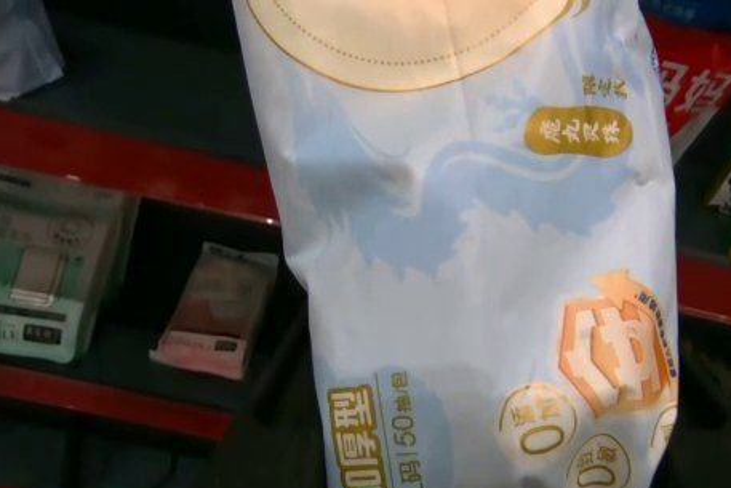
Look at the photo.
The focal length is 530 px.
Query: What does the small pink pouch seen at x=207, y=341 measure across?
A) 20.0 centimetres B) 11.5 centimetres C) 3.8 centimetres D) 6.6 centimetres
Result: B) 11.5 centimetres
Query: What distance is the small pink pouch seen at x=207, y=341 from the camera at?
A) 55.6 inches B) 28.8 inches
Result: B) 28.8 inches
